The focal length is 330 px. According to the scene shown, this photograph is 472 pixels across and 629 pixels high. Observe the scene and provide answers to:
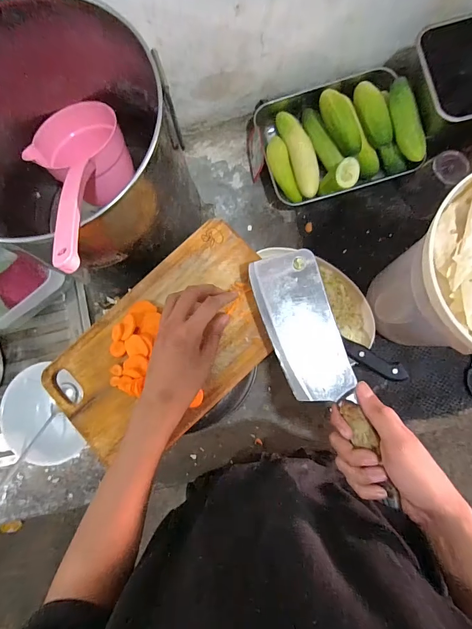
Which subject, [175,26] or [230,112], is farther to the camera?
[230,112]

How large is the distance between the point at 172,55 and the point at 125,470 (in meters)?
0.536

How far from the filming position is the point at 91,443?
1.355ft

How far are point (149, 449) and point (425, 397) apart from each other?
44.5 cm

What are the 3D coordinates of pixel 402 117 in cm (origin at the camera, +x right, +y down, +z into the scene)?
(26.5, -31.5, 53.5)

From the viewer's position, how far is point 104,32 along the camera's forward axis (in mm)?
389

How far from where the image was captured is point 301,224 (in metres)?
0.592

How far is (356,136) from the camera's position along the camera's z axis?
53.2cm

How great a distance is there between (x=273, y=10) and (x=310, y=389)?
0.495 m

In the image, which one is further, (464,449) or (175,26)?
(464,449)

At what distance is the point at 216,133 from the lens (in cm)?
62.1

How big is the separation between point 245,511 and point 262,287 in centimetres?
23.4

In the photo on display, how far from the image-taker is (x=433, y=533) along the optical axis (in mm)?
296

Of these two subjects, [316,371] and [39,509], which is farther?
[39,509]

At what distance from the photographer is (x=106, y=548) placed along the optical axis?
12.45 inches

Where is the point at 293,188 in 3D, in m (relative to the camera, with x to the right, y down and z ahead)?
(0.098, -0.218, 0.576)

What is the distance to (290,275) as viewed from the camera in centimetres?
35.6

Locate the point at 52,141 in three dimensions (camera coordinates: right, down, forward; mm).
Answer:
(-270, -255, 492)

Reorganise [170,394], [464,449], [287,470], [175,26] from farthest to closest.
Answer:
[464,449]
[175,26]
[287,470]
[170,394]

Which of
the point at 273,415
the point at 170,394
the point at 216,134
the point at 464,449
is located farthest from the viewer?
the point at 464,449

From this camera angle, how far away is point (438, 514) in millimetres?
284

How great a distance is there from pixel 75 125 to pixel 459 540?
0.677 meters

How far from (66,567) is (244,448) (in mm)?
294
